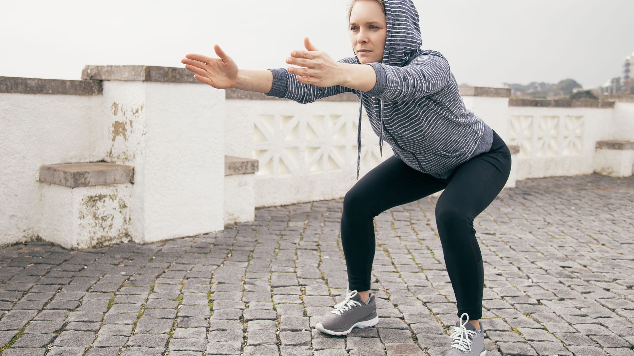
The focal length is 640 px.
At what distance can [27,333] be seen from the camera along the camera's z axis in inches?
127

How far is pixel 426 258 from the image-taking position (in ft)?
16.6

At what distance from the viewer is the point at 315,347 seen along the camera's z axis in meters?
3.19

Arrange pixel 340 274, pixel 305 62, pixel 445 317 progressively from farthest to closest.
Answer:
pixel 340 274
pixel 445 317
pixel 305 62

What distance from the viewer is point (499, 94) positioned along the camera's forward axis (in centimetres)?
886

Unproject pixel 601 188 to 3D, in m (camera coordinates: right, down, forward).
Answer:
(4.25, 0.16, 9.50)

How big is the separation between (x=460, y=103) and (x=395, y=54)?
1.33 ft

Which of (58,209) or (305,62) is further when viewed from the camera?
(58,209)

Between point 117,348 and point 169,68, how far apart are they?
274 cm

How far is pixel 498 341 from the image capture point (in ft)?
11.0

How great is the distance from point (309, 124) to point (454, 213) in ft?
15.0

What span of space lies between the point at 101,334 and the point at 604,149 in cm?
1009

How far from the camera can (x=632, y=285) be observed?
446 centimetres

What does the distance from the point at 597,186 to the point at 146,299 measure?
7975 mm

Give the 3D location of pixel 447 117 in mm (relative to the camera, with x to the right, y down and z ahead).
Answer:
(615, -286, 3002)

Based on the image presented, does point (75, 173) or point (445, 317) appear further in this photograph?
point (75, 173)

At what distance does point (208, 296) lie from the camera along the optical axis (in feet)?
12.9

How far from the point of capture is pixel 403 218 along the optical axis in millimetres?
6766

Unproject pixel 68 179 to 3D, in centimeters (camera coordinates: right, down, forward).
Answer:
(-192, 1, 489)

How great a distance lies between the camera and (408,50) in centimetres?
291

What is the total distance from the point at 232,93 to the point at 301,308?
11.1 feet

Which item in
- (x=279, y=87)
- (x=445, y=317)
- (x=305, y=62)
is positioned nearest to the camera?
(x=305, y=62)

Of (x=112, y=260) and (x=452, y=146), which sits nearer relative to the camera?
(x=452, y=146)
